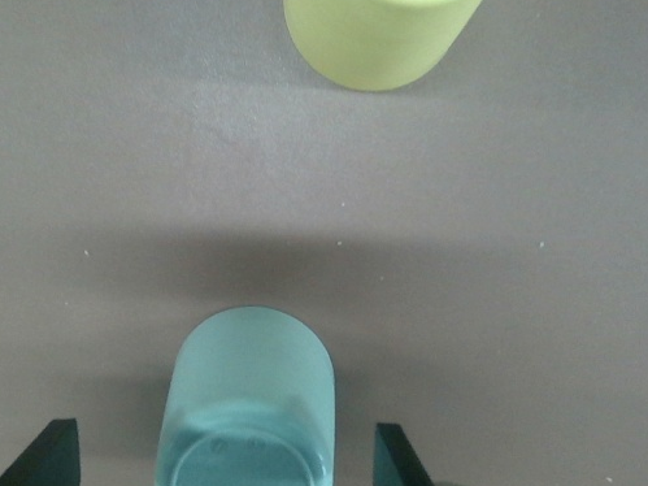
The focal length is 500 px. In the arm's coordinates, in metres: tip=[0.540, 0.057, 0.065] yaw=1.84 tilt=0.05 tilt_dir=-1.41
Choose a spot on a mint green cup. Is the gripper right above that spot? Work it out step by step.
Mint green cup: at (246, 439)
Spot straight below the gripper: (231, 435)
Gap right in the image ~ 0.006 m
Gap up in the image ~ 0.007 m
Image right, in the arm's axes = (cos(yaw), sin(yaw)) = (cos(1.84), sin(1.84)) = (-0.266, 0.964)
Image up, in the arm's axes = (-sin(yaw), cos(yaw)) = (-0.964, -0.266)
Move = gap right * image right + gap up * image up = 0.006 * (-0.266, 0.964) + 0.007 * (-0.964, -0.266) = (-0.008, 0.004) m
Goal = tip + move = (0.540, 0.057) + (-0.008, 0.004) = (0.532, 0.061) m
Distance to move = sqrt((-0.008)**2 + 0.004**2) = 0.009 m
Lined up (within 0.02 m)? 0.009 < 0.02, so yes
